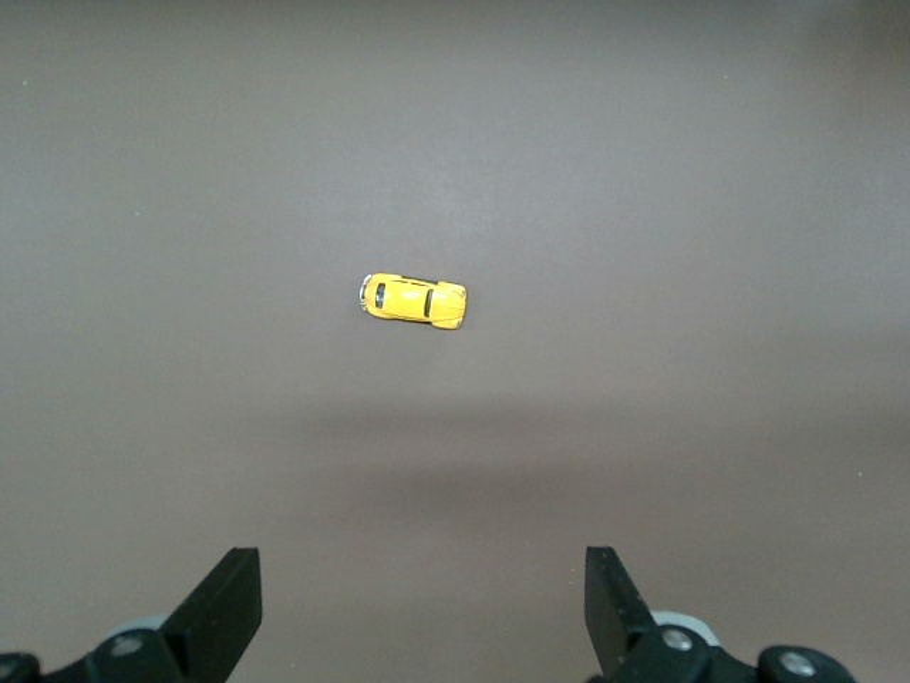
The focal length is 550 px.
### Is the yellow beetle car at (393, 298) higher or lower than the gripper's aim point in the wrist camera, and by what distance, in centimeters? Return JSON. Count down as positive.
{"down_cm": -8}

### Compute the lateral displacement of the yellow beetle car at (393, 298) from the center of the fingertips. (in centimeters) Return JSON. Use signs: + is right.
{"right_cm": -6}

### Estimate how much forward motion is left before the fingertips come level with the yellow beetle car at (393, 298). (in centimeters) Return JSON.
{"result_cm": 41}

